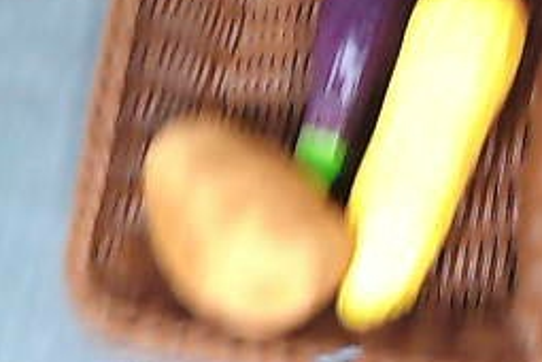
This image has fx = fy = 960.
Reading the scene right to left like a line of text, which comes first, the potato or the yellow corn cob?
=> The yellow corn cob
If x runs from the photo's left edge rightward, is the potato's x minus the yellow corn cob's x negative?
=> Yes
